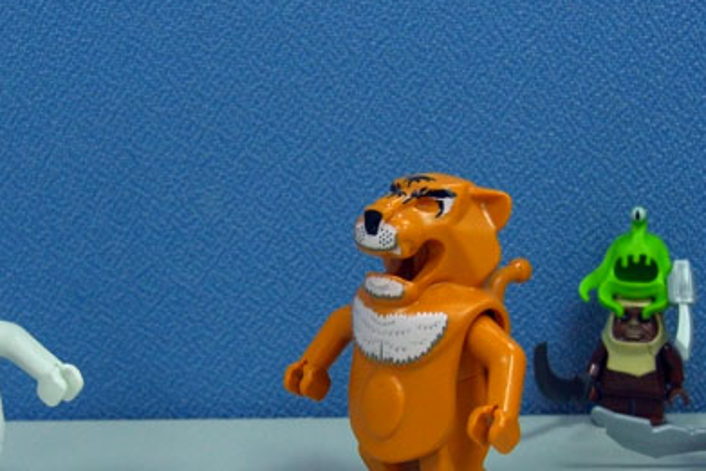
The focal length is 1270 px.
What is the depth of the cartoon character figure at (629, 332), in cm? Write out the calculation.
Edges: (639, 207), (639, 419)
Actual span ≈ 5.5 cm
Apparent span = 419 − 207 = 212 px
Depth = focal length × actual span / apparent span = 1270 × 5.5 / 212 = 32.9 cm
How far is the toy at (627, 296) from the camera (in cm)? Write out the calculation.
Edges: (636, 207), (636, 419)
Actual span ≈ 5.5 cm
Apparent span = 419 − 207 = 212 px
Depth = focal length × actual span / apparent span = 1270 × 5.5 / 212 = 32.9 cm
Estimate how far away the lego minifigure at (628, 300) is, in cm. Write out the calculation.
Edges: (637, 207), (637, 419)
Actual span ≈ 5.5 cm
Apparent span = 419 − 207 = 212 px
Depth = focal length × actual span / apparent span = 1270 × 5.5 / 212 = 32.9 cm
